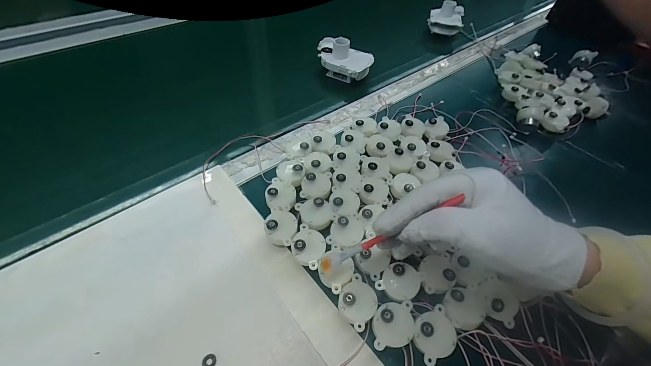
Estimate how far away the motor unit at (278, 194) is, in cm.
30.8
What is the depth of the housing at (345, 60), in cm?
48.3
